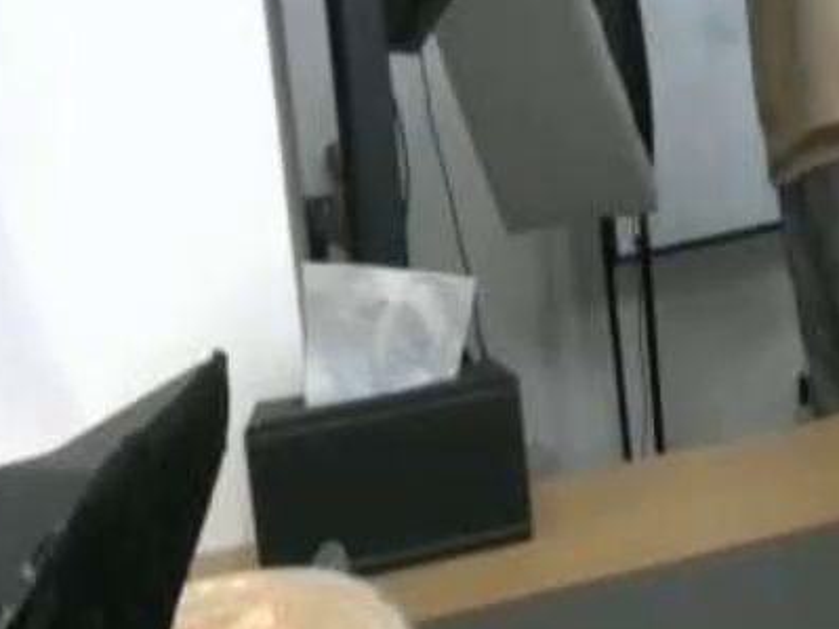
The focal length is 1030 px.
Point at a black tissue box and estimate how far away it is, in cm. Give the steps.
Pixel: (404, 478)
Edges: (254, 500), (524, 447)
Size in pixels = √((524 - 254)² + (500 - 447)²) = 275 px
Real size ≈ 19.5 cm
Depth = focal length × real size / size in pixels = 1030 × 19.5 / 275 = 73.0 cm
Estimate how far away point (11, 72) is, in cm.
82.2
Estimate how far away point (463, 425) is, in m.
0.743
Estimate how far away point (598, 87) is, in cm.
190.5
